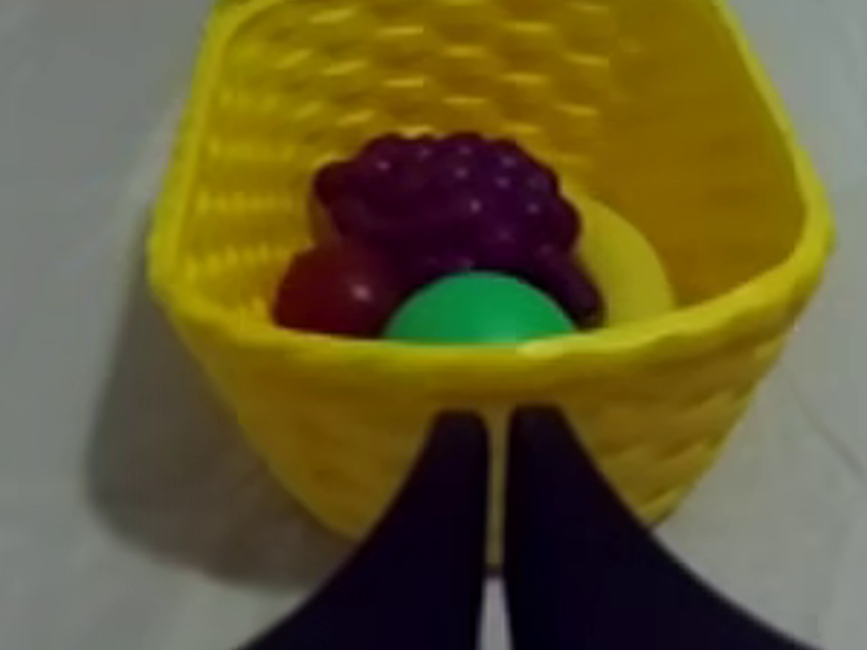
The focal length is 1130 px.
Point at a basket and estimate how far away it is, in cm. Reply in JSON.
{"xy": [561, 44], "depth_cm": 45.6}
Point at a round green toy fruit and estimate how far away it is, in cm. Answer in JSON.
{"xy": [474, 306], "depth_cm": 33.2}
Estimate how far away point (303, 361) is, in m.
0.271
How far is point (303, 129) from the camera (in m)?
0.455
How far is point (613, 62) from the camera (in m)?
0.448
